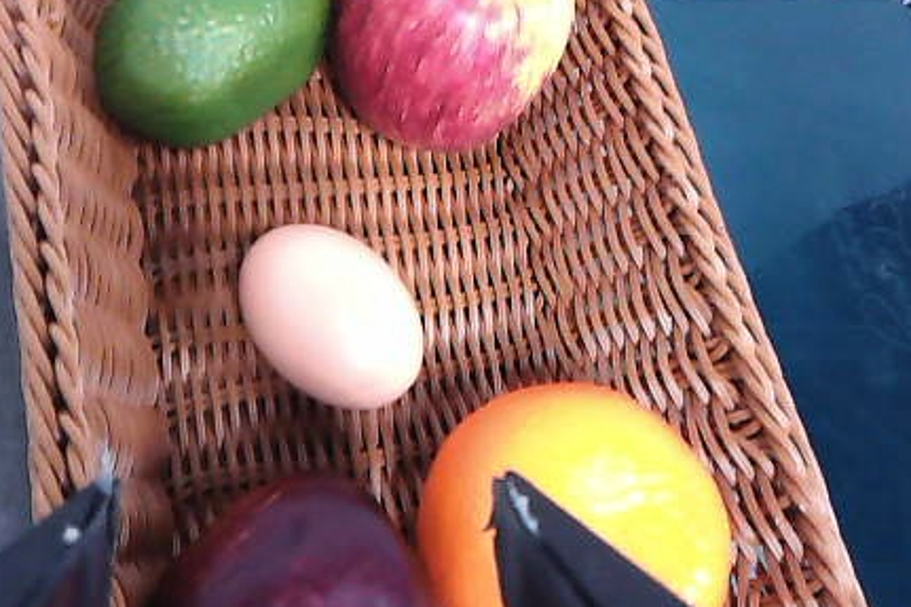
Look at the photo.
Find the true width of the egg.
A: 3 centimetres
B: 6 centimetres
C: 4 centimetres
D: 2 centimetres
B

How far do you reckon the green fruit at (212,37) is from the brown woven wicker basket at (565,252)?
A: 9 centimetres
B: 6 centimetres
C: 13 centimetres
C

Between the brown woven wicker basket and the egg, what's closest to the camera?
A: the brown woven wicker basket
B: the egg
B

